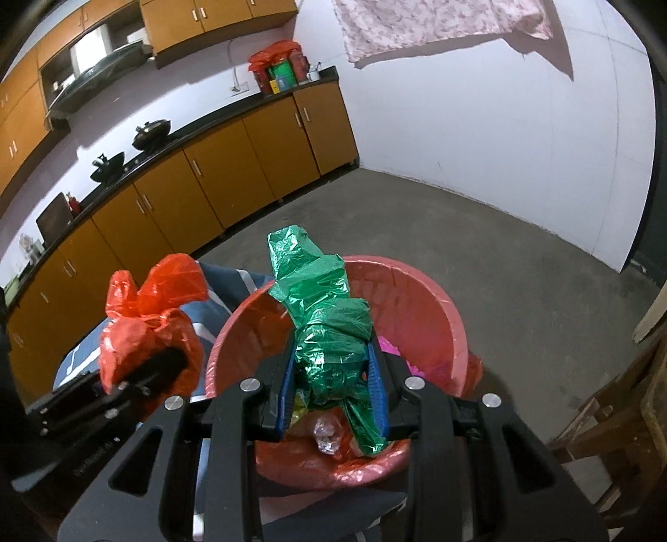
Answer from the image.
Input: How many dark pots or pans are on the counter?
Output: Two
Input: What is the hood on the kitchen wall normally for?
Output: Drawing away cooking smoke and steam
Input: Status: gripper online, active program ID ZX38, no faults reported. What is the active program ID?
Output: ZX38
Input: How far is pixel (395, 114) from me, looking through this camera, in centimetres?
Output: roughly 128.5 cm
Input: Depth to pixel (367, 339), please. Measure in centimetres.
Output: roughly 10.5 cm
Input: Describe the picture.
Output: A gripper holds a shiny green plastic bag over a lined red bin in a kitchen with brown cabinets, with another red bag to the left.
